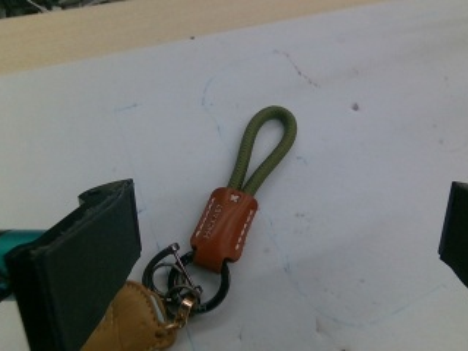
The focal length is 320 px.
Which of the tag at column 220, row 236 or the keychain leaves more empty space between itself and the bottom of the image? The tag.
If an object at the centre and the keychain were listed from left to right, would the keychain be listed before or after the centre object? Before.
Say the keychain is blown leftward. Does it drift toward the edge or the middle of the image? The edge.
